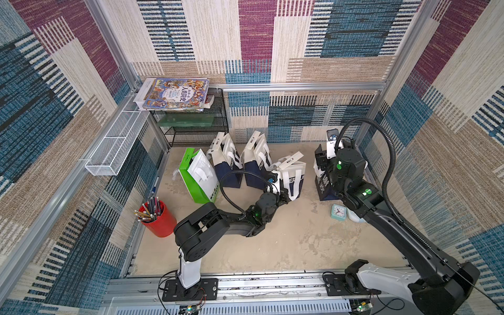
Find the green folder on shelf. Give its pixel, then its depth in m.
(170, 120), 1.002 m
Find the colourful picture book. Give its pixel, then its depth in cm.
(175, 93), 81.7 cm
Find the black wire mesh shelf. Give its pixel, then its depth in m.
(179, 136), 1.216 m
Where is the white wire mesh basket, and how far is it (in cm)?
(109, 157), 72.0 cm
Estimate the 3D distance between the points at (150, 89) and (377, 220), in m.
0.94
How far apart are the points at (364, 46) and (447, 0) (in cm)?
25.9
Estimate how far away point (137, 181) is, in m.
0.97
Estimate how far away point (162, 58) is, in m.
0.86
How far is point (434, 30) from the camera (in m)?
0.73
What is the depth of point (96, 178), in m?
0.72
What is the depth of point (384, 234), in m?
0.48
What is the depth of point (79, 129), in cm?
65.0
